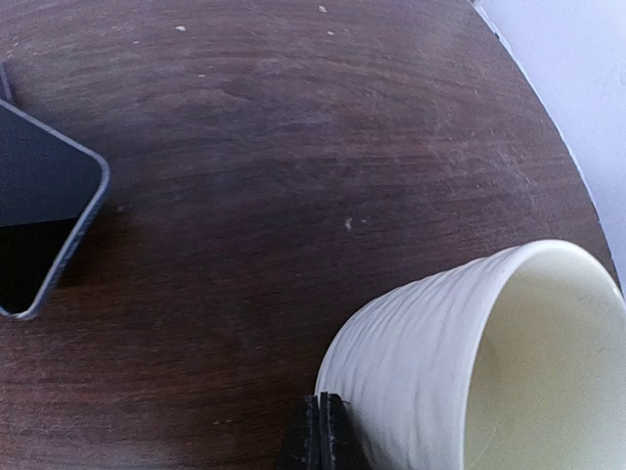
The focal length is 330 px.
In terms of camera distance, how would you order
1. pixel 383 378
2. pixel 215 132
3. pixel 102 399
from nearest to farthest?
pixel 383 378
pixel 102 399
pixel 215 132

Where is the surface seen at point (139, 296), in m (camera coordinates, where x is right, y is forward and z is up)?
(-0.073, 0.121, -0.026)

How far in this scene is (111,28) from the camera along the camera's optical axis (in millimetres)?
170

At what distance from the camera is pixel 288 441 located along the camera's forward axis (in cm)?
6.8

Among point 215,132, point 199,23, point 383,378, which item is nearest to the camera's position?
point 383,378

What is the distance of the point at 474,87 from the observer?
9.24 inches

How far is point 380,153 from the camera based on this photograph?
179mm

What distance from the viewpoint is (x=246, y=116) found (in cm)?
16.6

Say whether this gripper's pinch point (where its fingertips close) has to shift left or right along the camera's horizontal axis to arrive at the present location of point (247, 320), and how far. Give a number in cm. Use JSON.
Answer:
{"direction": "left", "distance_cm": 3.0}

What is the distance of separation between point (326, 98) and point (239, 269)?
0.113 m

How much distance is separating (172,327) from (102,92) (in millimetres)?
138

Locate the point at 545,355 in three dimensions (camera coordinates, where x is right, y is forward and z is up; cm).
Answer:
(9.3, 10.7, -5.0)

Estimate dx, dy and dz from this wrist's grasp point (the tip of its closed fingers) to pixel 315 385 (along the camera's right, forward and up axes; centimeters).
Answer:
(-0.3, 3.2, -0.6)

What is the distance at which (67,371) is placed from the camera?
0.101 metres

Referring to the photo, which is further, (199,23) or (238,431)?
(199,23)

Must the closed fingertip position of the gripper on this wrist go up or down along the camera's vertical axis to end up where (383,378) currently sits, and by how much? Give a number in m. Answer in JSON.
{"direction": "up", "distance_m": 0.019}

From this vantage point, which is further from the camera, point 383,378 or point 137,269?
point 137,269

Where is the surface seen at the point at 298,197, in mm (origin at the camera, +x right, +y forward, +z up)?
(-9, 156, 17)

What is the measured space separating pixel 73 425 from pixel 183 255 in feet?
0.295

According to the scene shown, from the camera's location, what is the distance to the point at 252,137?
16.2 centimetres

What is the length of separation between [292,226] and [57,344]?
0.119 meters

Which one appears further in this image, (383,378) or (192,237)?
(192,237)

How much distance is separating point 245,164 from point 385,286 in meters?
0.088

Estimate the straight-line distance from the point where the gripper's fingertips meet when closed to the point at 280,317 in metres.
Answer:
0.049

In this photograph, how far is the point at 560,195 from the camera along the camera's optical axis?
0.217 m

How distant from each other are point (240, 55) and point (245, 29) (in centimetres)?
3.0

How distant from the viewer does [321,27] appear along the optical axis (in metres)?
0.213
